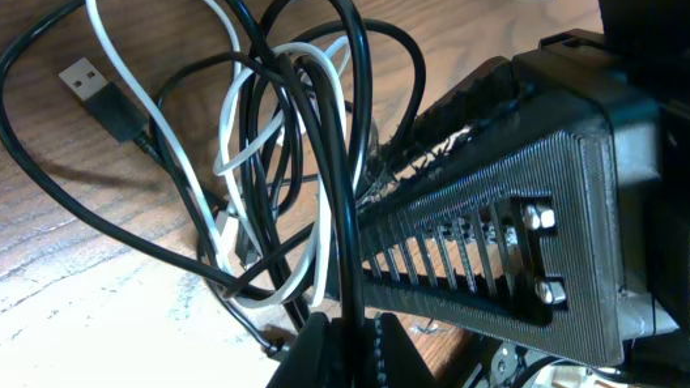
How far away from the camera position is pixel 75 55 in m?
0.167

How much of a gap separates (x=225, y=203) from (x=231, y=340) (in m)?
0.070

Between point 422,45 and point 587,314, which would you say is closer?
point 587,314

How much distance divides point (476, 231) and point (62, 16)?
0.553ft

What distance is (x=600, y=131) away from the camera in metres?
0.077

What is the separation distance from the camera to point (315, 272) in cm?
11.5

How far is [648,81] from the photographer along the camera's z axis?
0.089m

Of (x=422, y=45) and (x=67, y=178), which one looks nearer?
(x=67, y=178)

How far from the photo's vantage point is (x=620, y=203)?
0.082 meters

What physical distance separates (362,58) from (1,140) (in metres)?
0.134

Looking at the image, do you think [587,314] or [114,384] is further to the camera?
[114,384]

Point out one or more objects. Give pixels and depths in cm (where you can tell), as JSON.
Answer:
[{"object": "single black cord", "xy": [341, 200]}, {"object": "white cord", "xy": [229, 120]}, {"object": "usb plug", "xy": [89, 86], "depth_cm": 17.0}]

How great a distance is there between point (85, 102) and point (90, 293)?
77 millimetres

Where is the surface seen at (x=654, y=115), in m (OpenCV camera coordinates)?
(0.057, -0.015, 0.076)

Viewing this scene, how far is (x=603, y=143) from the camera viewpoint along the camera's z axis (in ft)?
0.255

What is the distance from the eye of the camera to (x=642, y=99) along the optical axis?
0.255 ft

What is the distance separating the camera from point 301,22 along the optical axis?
0.232 metres

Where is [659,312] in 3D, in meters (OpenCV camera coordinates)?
(0.069, 0.026, 0.091)
